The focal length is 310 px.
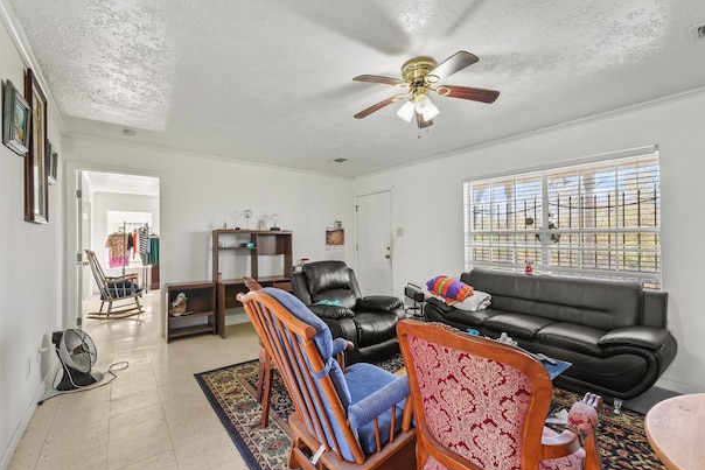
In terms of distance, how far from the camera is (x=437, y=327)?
0.97 m

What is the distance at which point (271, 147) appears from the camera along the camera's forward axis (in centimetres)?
424

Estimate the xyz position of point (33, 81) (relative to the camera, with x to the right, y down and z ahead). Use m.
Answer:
(-2.21, -1.07, 2.19)

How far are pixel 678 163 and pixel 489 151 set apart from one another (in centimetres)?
179

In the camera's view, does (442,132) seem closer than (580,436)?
No

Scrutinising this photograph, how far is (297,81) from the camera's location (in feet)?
8.13

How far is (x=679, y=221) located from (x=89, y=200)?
9.47 metres

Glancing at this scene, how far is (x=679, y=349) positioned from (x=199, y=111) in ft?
15.8

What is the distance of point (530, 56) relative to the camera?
2.18 metres

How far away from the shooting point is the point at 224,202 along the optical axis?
187 inches

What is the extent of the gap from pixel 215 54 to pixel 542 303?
373 centimetres

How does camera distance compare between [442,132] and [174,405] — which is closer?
[174,405]

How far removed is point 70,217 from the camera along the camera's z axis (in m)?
3.74

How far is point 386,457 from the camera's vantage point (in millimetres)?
1226

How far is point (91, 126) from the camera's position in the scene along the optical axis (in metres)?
3.47

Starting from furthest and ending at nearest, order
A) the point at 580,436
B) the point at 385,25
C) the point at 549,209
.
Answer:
the point at 549,209
the point at 385,25
the point at 580,436

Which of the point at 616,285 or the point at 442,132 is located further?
the point at 442,132

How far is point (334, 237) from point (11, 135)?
4543 mm

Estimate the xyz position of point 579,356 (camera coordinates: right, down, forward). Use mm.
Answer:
(1795, 960, 2480)

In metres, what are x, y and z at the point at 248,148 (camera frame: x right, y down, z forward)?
(-1.42, -1.17, 4.29)

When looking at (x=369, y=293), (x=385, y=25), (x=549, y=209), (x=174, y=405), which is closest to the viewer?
(x=385, y=25)

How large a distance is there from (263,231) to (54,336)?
8.41ft

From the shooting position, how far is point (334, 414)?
1180mm
